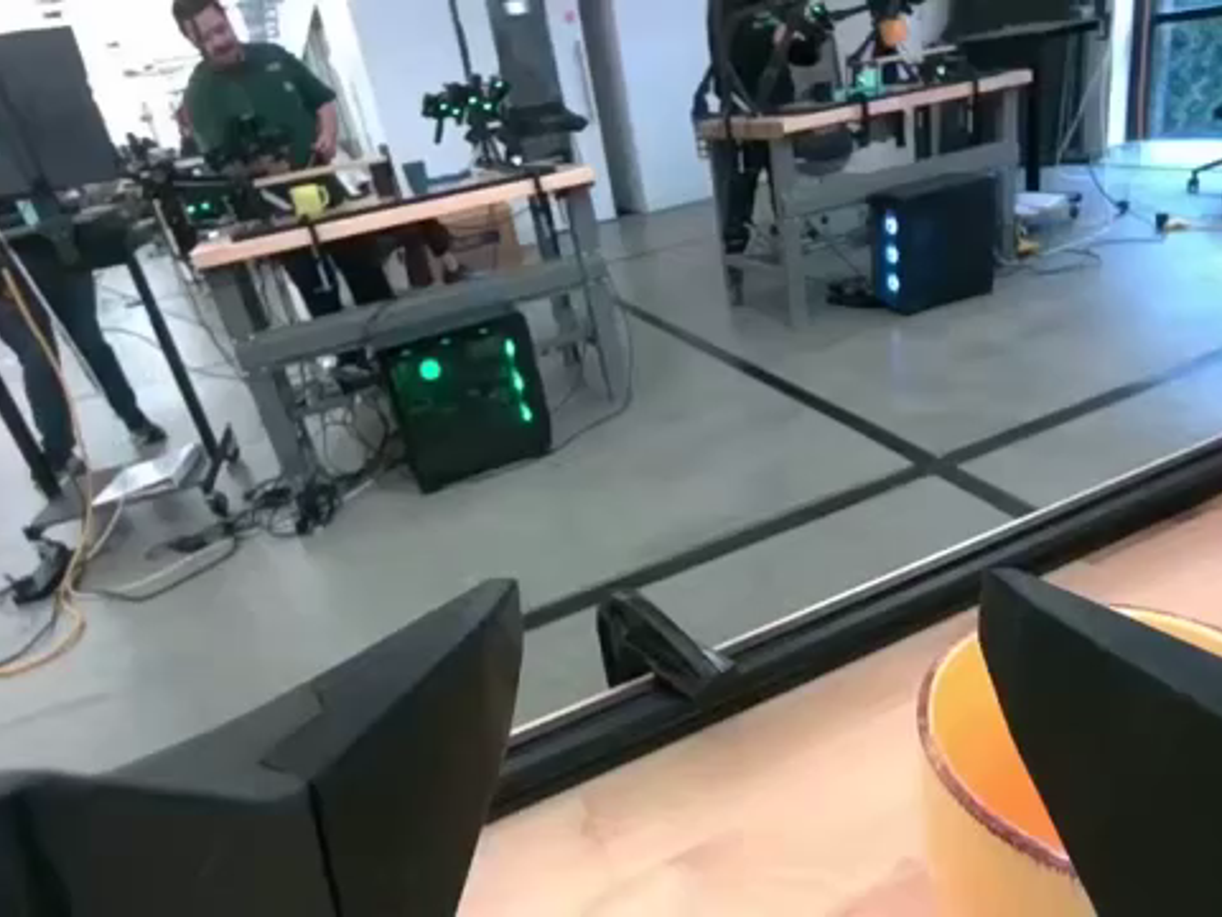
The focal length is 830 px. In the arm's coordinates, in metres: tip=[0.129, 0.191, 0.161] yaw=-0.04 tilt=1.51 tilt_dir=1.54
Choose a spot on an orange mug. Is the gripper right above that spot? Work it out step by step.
Orange mug: pixel (986, 747)
Spot straight below the gripper: below the image
Gap right in the image ~ 0.058 m
Gap up in the image ~ 0.070 m
Image right, in the arm's axes = (cos(yaw), sin(yaw)) = (cos(-0.04), sin(-0.04)) = (0.999, -0.040)
Image up, in the arm's axes = (-sin(yaw), cos(yaw)) = (0.040, 0.999)
Move = gap right * image right + gap up * image up = 0.058 * (0.999, -0.040) + 0.070 * (0.040, 0.999) = (0.061, 0.068) m
New position = tip + move = (0.129, 0.191) + (0.061, 0.068) = (0.190, 0.259) m
Length of the move = sqrt(0.061**2 + 0.068**2) = 0.091 m
Lined up (within 0.02 m)? 0.091 >= 0.02, so no
